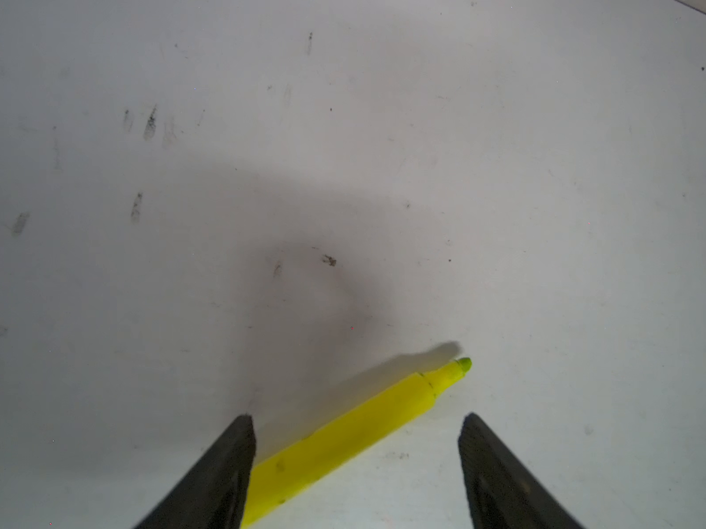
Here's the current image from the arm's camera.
(1) Relative to the gripper, where exactly is the yellow pen @ column 346, row 435: left/right, above/below, ahead/behind? Roughly is fine. Answer in a sentence.
Solution: Reaching the yellow pen @ column 346, row 435 means the fingers travel 0 cm to the left, 2 cm down and 1 cm forward.
